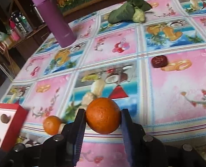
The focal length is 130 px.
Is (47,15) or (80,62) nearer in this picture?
(80,62)

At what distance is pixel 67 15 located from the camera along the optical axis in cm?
121.3

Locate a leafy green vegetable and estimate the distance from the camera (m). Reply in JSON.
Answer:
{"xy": [126, 11], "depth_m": 0.344}

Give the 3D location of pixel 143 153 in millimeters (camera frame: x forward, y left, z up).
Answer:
(71, -25, -43)

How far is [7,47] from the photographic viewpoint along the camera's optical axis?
1.526 metres

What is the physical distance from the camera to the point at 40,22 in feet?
4.683

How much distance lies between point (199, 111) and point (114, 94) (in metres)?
0.126

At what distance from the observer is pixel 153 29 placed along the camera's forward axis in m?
0.293

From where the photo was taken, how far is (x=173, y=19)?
11.61 inches

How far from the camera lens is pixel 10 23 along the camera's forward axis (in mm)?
1521

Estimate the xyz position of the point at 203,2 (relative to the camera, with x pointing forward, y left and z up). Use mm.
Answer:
(286, -334, 262)

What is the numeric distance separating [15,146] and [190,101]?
0.612 feet

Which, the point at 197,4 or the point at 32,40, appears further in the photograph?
the point at 32,40

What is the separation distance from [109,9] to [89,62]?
0.288m

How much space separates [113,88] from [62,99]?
0.341 ft

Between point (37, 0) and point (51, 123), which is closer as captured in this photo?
point (51, 123)

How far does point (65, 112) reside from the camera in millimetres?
222

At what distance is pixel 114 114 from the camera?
4.43 inches
